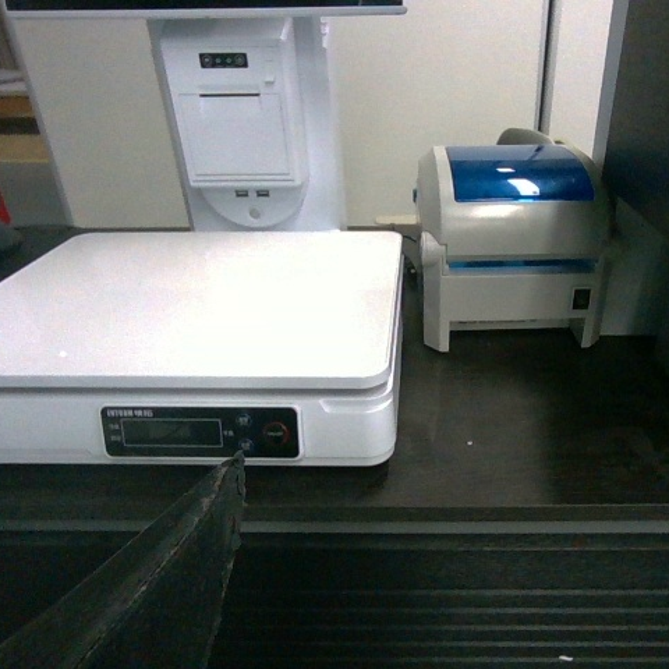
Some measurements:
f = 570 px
how far is the white-and-blue printer away from the gripper tips
[millimeters] -> 419
